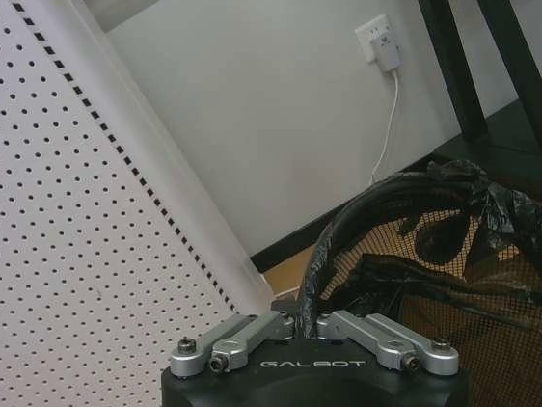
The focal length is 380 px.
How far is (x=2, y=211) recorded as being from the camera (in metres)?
0.41

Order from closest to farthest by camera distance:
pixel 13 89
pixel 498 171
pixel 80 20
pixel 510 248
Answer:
pixel 510 248 → pixel 13 89 → pixel 80 20 → pixel 498 171

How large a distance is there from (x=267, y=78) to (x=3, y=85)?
62.2 centimetres

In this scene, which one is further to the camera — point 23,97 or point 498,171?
point 498,171

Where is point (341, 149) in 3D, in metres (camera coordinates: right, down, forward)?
(0.186, -0.138, 0.996)

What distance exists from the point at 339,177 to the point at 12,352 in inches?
31.12

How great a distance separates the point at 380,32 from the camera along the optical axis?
0.91 metres

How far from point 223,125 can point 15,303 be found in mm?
609

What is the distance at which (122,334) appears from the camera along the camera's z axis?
0.47 metres

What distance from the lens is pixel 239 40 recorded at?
0.88 m

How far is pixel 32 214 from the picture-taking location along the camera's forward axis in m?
0.41

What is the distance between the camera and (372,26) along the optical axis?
91.1 centimetres

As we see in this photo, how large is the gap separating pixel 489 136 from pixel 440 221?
75.3 centimetres

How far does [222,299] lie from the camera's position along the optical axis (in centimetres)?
48.7

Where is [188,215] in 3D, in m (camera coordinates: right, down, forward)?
(-0.101, 0.016, 0.469)

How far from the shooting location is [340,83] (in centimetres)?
94.6

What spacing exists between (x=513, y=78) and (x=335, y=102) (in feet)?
1.29

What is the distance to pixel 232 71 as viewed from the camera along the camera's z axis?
90.2 cm

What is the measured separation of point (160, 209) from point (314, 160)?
0.61 metres

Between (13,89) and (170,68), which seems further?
(170,68)

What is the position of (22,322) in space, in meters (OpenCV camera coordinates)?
(-0.292, 0.140, 0.445)

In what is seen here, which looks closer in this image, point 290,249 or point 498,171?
point 498,171

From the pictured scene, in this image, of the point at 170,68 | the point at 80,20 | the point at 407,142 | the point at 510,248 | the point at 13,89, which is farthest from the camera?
the point at 407,142
